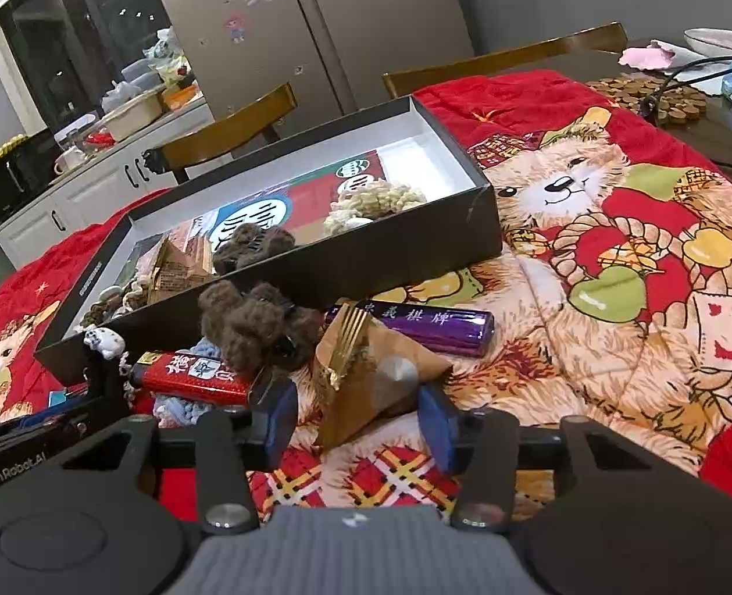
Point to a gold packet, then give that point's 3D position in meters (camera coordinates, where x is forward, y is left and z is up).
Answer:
(370, 375), at (0.145, -0.002, -0.026)

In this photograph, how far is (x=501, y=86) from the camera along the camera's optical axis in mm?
420

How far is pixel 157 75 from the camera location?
1.677m

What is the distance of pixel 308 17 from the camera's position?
1173mm

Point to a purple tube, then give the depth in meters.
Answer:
(419,320), 0.198 meters

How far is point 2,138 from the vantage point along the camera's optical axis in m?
1.655

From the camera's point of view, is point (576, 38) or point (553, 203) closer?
point (553, 203)

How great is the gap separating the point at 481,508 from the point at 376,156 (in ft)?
1.128

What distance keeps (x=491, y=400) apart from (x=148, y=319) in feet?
0.624

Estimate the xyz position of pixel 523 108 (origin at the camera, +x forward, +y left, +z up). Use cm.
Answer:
(36.0, -14.9, 17.6)

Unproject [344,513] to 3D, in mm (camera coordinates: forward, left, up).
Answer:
(57, 3, -31)

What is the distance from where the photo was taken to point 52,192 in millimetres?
1561

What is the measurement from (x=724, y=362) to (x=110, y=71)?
2.484 m

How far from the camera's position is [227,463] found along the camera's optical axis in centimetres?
7.1

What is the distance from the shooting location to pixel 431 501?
13.7 cm

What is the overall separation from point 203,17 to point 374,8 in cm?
55.6

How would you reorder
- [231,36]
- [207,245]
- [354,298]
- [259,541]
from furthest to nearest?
[231,36] > [207,245] > [354,298] > [259,541]

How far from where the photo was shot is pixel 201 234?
371 millimetres

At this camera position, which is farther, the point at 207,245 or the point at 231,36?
the point at 231,36

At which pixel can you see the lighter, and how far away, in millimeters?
[192,378], 193 millimeters
